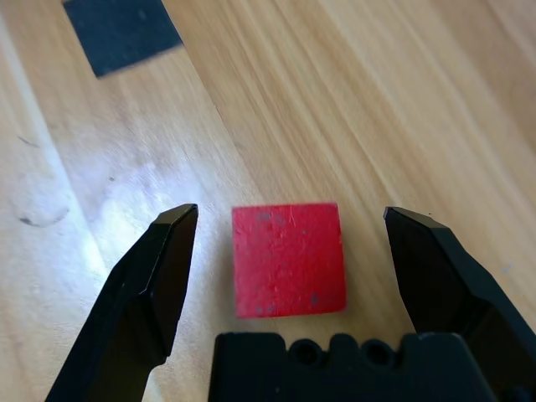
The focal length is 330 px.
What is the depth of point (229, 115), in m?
0.174
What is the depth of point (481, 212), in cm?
16.3
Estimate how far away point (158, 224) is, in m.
0.103
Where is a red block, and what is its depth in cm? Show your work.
Position in the image: (289, 264)
Edge pixels: (286, 205), (291, 314)
Apparent span = √((291 - 286)² + (314 - 205)²) = 109 px
True span ≈ 4.0 cm
Distance = focal length · true span / apparent span = 330 · 4.0 / 109 = 12.1 cm
